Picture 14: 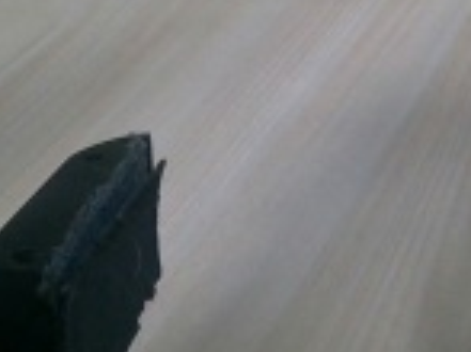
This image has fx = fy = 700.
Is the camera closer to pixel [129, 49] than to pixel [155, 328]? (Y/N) N
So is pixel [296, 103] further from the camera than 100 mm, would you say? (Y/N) Y
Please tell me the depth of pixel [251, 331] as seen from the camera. ~172 mm
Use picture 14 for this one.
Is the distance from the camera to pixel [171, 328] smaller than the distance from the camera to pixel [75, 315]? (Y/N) N
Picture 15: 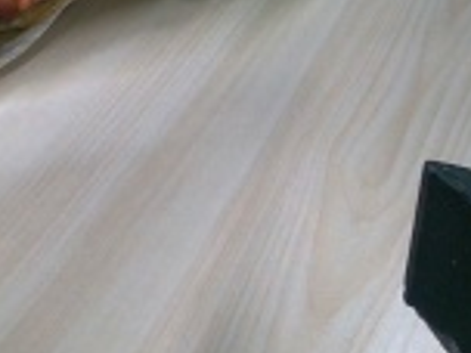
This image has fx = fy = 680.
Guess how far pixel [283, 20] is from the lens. ~266 mm
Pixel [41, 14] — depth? ~214 mm
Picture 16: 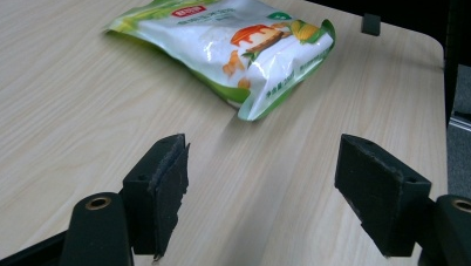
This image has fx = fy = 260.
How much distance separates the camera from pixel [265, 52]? ~190 mm
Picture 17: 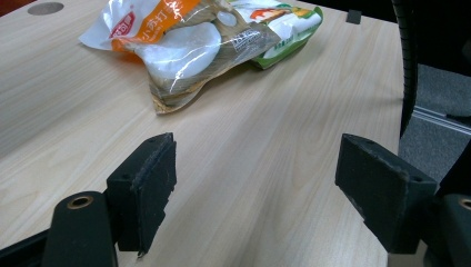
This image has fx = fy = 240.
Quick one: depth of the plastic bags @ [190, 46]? ~242 mm
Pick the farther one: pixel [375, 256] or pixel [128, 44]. Pixel [128, 44]
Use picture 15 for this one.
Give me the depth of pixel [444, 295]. ~101 mm
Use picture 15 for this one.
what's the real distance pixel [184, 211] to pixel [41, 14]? ~81 mm
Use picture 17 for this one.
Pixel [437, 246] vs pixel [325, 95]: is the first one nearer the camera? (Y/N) Y
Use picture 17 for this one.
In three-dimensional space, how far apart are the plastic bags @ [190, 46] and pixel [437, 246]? ~235 mm
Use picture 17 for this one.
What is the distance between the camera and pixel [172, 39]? ~263 mm
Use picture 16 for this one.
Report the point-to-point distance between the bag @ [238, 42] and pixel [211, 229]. ~138 mm
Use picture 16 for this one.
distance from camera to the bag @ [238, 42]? ~199 mm
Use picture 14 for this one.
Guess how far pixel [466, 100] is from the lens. ~208 mm
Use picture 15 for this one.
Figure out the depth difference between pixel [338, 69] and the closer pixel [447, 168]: ~150 mm
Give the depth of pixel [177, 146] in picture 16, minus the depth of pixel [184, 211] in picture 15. -112 mm
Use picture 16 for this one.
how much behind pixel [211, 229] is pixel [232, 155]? ~33 mm
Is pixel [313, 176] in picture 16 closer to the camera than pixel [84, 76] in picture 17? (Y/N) Y
